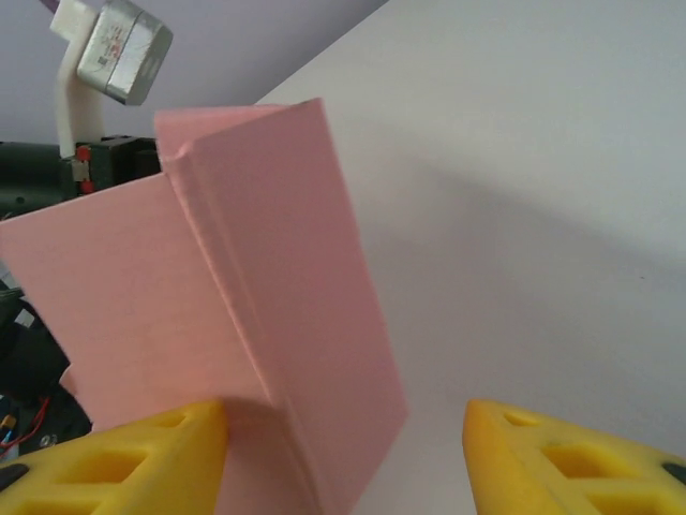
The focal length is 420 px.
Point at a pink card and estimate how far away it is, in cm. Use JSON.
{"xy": [210, 278], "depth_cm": 8.4}
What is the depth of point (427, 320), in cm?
30.3
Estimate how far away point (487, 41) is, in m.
0.489
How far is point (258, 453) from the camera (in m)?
0.098
